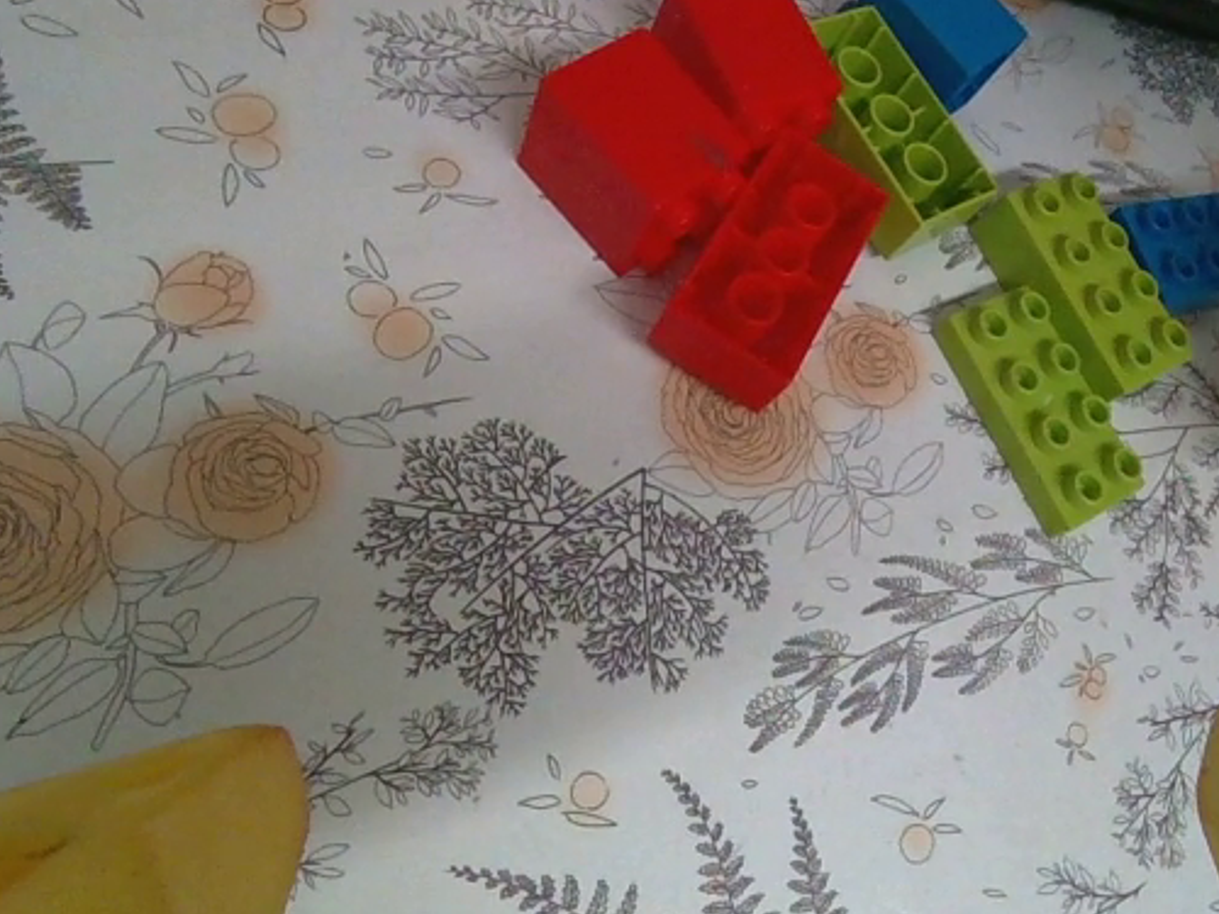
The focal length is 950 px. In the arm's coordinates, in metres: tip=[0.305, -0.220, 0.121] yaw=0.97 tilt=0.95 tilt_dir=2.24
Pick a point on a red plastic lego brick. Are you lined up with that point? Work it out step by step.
Red plastic lego brick: at (742, 318)
Where the gripper would land if lowered straight down: (547, 814)
Error right in the picture ≈ 0.030 m
Error up in the picture ≈ 0.101 m
Picture right, in the arm's axes = (cos(yaw), sin(yaw)) = (cos(0.97), sin(0.97)) = (0.565, 0.825)
Picture up, in the arm's axes = (-sin(yaw), cos(yaw)) = (-0.825, 0.565)
Move = error right × picture right + error up × picture up = 0.030 × (0.565, 0.825) + 0.101 × (-0.825, 0.565) = (-0.066, 0.082) m
Goal = tip + move = (0.305, -0.220) + (-0.066, 0.082) = (0.239, -0.138) m
Distance to move = √((-0.066)² + 0.082²) = 0.105 m
Lined up (within 0.02 m)? 0.105 ≥ 0.02, so no
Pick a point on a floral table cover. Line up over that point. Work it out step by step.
Floral table cover: at (678, 695)
Where the gripper would land if lowered straight down: (547, 814)
Error right in the picture ≈ 0.025 m
Error up in the picture ≈ 0.023 m
Picture right, in the arm's axes = (cos(yaw), sin(yaw)) = (cos(0.97), sin(0.97)) = (0.565, 0.825)
Picture up, in the arm's axes = (-sin(yaw), cos(yaw)) = (-0.825, 0.565)
Move = error right × picture right + error up × picture up = 0.025 × (0.565, 0.825) + 0.023 × (-0.825, 0.565) = (-0.005, 0.034) m
Goal = tip + move = (0.305, -0.220) + (-0.005, 0.034) = (0.300, -0.186) m
Distance to move = √((-0.005)² + 0.034²) = 0.034 m
Already lined up (within 0.02 m)? 0.034 ≥ 0.02, so no
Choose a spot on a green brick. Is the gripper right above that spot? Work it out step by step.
Green brick: at (895, 130)
Where the gripper would land if lowered straight down: (547, 814)
Error right in the picture ≈ 0.077 m
Error up in the picture ≈ 0.170 m
Picture right, in the arm's axes = (cos(yaw), sin(yaw)) = (cos(0.97), sin(0.97)) = (0.565, 0.825)
Picture up, in the arm's axes = (-sin(yaw), cos(yaw)) = (-0.825, 0.565)
Move = error right × picture right + error up × picture up = 0.077 × (0.565, 0.825) + 0.170 × (-0.825, 0.565) = (-0.097, 0.160) m
Goal = tip + move = (0.305, -0.220) + (-0.097, 0.160) = (0.208, -0.060) m
Distance to move = √((-0.097)² + 0.160²) = 0.187 m
Lined up (within 0.02 m)? 0.187 ≥ 0.02, so no
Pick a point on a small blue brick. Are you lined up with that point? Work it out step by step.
Small blue brick: at (1193, 244)
Where the gripper would land if lowered straight down: (547, 814)
Error right in the picture ≈ 0.179 m
Error up in the picture ≈ 0.159 m
Picture right, in the arm's axes = (cos(yaw), sin(yaw)) = (cos(0.97), sin(0.97)) = (0.565, 0.825)
Picture up, in the arm's axes = (-sin(yaw), cos(yaw)) = (-0.825, 0.565)
Move = error right × picture right + error up × picture up = 0.179 × (0.565, 0.825) + 0.159 × (-0.825, 0.565) = (-0.030, 0.238) m
Goal = tip + move = (0.305, -0.220) + (-0.030, 0.238) = (0.275, 0.018) m
Distance to move = √((-0.030)² + 0.238²) = 0.240 m
Lined up (within 0.02 m)? 0.240 ≥ 0.02, so no
